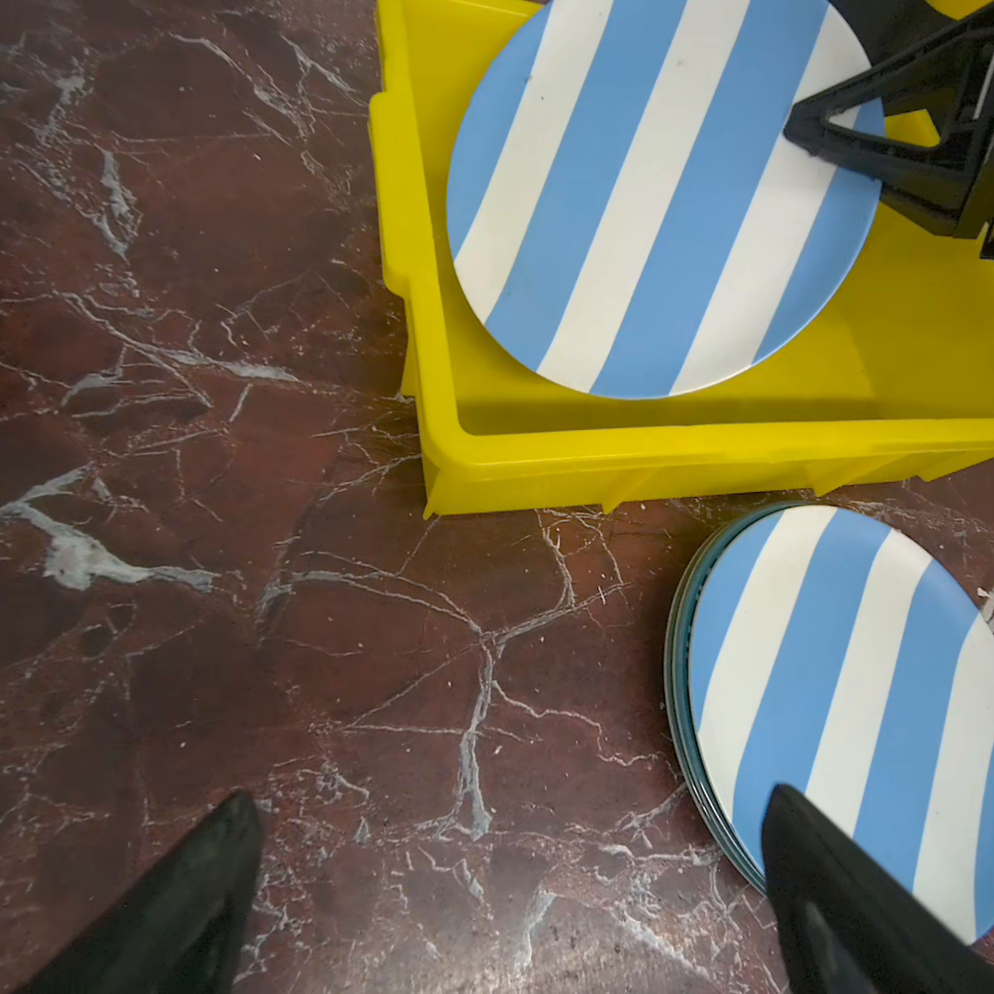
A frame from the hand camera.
If I push the blue-and-white striped plate @ (x=658, y=236) from its left side, will it move toward the centre or away from the centre of the photo?
=> away from the centre
Suppose you stand behind the camera facing the same way. Which shoulder, right or left, is the blue-and-white striped plate @ (x=658, y=236) farther from?
=> left
If this photo were printed on thin paper and viewed from the front, which side would the yellow plastic bin @ (x=912, y=384) be on, right or left?
=> right
